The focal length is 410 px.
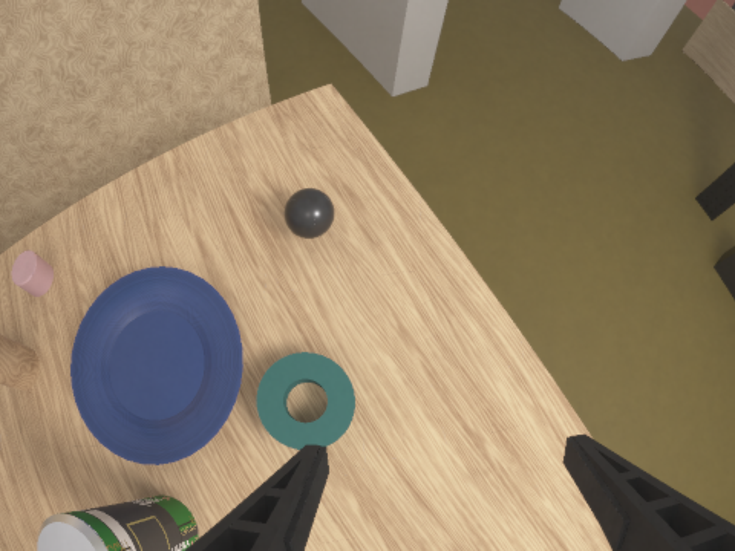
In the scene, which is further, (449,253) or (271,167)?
(271,167)

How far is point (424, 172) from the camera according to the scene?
4.221ft

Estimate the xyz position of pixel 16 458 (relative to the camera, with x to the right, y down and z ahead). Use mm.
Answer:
(-329, 165, 252)

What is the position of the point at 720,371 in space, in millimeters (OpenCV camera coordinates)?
(1266, 353, 1050)

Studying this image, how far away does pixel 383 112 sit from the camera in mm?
1387

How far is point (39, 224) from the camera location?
2.122 ft

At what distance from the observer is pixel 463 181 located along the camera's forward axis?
4.205 feet

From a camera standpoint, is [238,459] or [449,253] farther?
[449,253]

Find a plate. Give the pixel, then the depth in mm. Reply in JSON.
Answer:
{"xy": [156, 365], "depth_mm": 296}

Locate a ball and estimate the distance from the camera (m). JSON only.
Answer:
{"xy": [308, 213], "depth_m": 0.317}

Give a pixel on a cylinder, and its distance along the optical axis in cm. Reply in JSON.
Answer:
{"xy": [32, 273], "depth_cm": 29.0}

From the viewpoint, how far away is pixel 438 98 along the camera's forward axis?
143.7cm

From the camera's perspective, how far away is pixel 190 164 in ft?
1.245

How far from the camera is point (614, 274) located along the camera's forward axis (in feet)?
3.865

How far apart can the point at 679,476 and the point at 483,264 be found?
962 millimetres

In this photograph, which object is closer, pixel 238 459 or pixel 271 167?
pixel 238 459

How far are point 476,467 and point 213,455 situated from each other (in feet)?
0.663

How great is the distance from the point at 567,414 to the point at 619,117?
1770 millimetres

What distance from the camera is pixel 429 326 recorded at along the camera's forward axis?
0.326m

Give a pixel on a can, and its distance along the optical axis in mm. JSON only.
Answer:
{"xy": [121, 527], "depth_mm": 163}

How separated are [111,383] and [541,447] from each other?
1.173 ft
